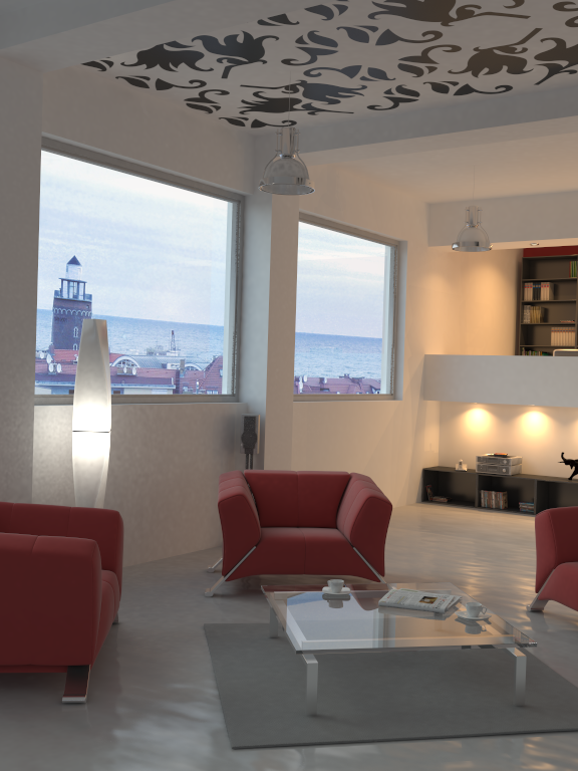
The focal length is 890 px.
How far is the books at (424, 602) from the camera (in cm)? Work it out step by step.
Opposite edges: (383, 596), (454, 604)
Real span ≈ 37.2 cm
Span in the image = sqrt((454 - 383)^2 + (604 - 596)^2) = 71 px
Depth = focal length * real span / span in the image = 890 * 37.2 / 71 = 466.3 cm
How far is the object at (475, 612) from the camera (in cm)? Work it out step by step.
Opposite edges: (455, 612), (490, 615)
Real span ≈ 17.5 cm
Span in the image = sqrt((490 - 455)^2 + (615 - 612)^2) = 35 px
Depth = focal length * real span / span in the image = 890 * 17.5 / 35 = 445.0 cm
